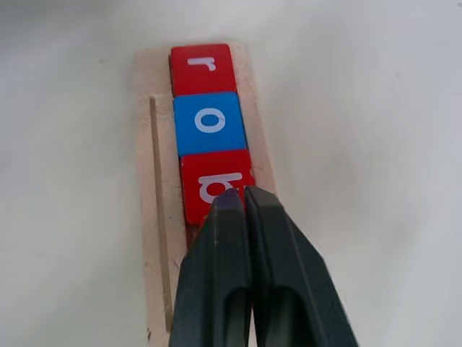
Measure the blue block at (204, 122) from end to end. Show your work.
Actual size: about 3.0 cm
Opposite edges: (175, 127), (241, 118)
Apparent size = sqrt((241 - 175)^2 + (127 - 118)^2) = 67 px
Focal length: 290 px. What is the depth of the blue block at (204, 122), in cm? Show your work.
Depth = focal length * actual size / apparent size = 290 * 3.0 / 67 = 13.0 cm
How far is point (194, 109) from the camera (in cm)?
13.1
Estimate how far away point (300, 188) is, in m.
0.136
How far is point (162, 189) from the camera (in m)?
0.125
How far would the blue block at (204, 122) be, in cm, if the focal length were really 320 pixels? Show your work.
Depth = focal length * actual size / apparent size = 320 * 3.0 / 67 = 14.3 cm
